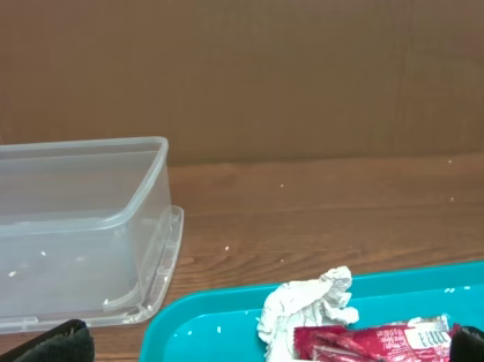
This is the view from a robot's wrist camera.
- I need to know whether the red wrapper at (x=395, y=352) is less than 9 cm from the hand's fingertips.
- No
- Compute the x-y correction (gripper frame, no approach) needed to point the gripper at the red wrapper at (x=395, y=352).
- Right: 9.0 cm, down: 14.2 cm
